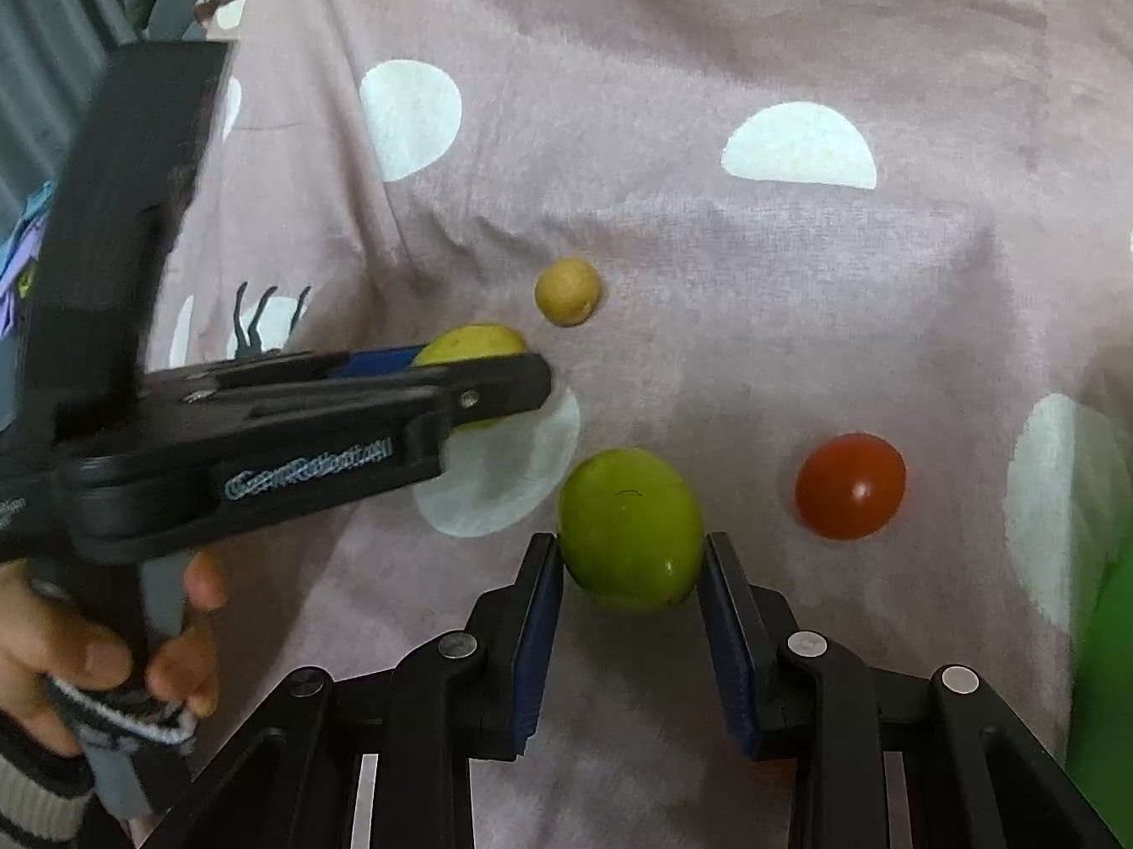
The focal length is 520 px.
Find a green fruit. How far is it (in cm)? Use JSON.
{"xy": [630, 522], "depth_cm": 10.2}
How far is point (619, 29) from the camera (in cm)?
19.7
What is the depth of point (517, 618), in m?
0.09
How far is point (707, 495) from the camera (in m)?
0.15
